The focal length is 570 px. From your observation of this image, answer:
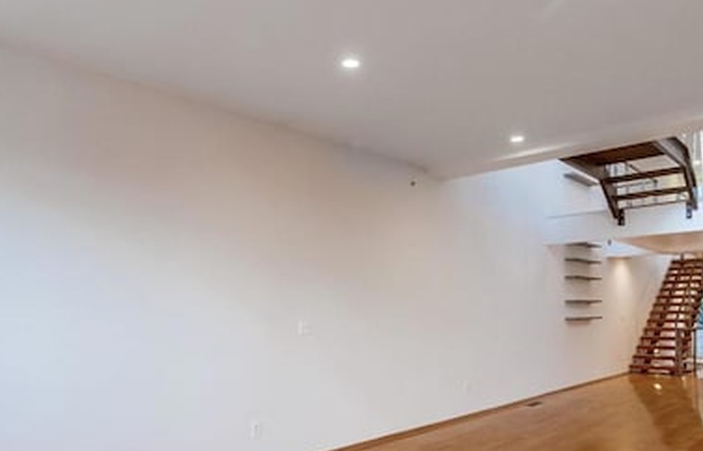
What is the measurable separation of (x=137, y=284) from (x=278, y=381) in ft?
4.59

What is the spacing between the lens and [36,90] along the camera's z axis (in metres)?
3.32

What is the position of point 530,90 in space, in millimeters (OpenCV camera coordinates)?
(1186, -882, 3929)

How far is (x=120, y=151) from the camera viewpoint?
3.64m

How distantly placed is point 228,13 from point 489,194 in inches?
190

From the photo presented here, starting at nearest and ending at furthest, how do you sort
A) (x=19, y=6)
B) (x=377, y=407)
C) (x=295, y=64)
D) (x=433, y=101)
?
(x=19, y=6) → (x=295, y=64) → (x=433, y=101) → (x=377, y=407)

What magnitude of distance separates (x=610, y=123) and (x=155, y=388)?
3.95 meters

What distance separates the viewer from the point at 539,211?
8132 millimetres

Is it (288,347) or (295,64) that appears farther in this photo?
(288,347)

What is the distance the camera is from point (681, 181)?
7798mm

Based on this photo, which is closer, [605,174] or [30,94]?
[30,94]

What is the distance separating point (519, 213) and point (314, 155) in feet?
12.4

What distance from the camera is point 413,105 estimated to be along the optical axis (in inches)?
166

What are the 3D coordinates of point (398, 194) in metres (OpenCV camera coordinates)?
(0.46, -0.29, 5.73)

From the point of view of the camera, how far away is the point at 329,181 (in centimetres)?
502

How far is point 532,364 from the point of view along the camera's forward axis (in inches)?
297

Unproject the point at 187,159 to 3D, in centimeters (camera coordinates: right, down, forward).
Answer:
(-115, -45, 400)

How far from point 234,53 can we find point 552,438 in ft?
14.4

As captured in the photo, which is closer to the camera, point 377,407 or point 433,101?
point 433,101

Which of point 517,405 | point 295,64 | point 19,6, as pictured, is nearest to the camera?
point 19,6

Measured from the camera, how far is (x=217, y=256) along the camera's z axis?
407 cm

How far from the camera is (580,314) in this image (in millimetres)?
8760

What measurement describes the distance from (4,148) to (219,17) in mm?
1411
